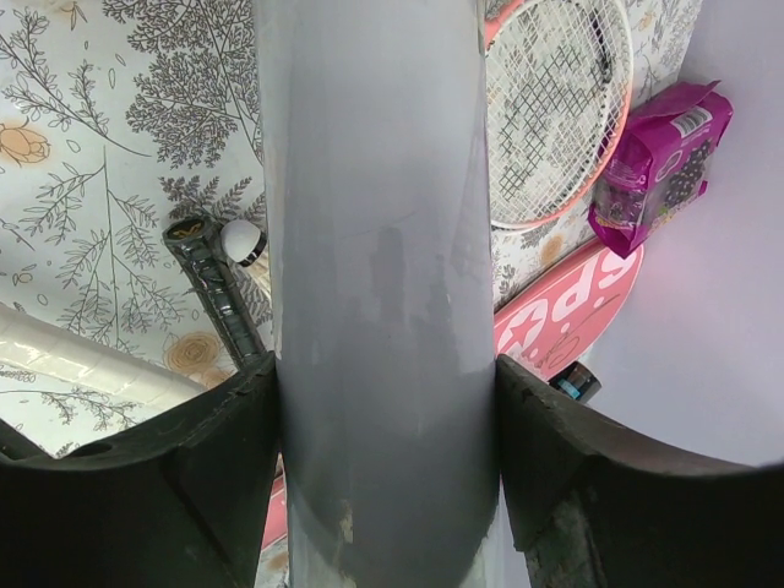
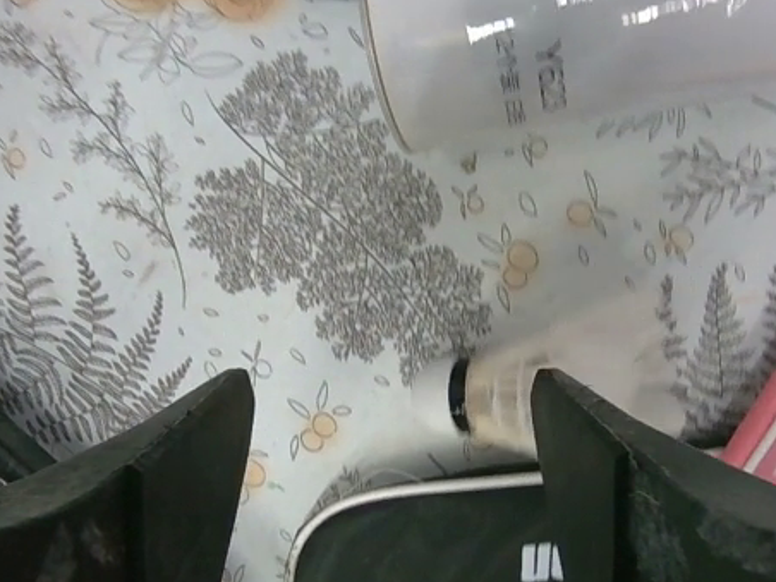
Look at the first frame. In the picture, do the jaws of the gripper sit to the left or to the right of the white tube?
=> right
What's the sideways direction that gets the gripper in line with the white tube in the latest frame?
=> right
